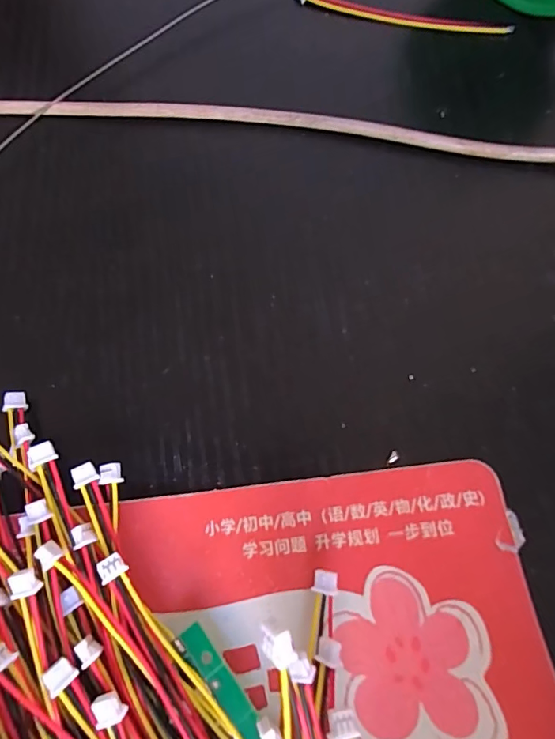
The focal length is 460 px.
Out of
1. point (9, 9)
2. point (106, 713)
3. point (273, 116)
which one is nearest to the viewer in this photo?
point (106, 713)

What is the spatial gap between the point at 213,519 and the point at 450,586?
0.056m

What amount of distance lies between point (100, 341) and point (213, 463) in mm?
46

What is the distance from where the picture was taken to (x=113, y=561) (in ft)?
0.316

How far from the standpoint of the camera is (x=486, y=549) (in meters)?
0.109

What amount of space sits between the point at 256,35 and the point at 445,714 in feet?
0.711

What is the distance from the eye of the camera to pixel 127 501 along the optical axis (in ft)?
0.368

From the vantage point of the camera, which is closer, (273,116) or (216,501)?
(216,501)

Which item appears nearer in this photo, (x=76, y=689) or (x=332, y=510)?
(x=76, y=689)

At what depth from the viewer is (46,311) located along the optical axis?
0.129 meters

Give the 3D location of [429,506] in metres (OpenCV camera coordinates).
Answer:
(0.036, 0.033, 0.113)

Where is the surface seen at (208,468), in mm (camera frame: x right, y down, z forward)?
(-18, 25, 118)

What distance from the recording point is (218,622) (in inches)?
4.22

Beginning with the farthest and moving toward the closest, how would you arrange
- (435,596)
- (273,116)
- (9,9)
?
1. (9,9)
2. (273,116)
3. (435,596)

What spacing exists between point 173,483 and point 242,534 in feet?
0.070

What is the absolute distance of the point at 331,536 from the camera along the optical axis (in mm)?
112

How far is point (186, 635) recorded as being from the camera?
101 mm

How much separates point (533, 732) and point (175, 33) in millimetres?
215

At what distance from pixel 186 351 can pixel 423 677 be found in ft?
0.306

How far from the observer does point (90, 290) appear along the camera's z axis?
131 mm

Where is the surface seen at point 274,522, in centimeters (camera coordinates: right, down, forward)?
(-0.1, 3.7, 11.3)

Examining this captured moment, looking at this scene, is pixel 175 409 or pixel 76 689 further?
pixel 175 409

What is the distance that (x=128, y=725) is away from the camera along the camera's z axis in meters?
0.090
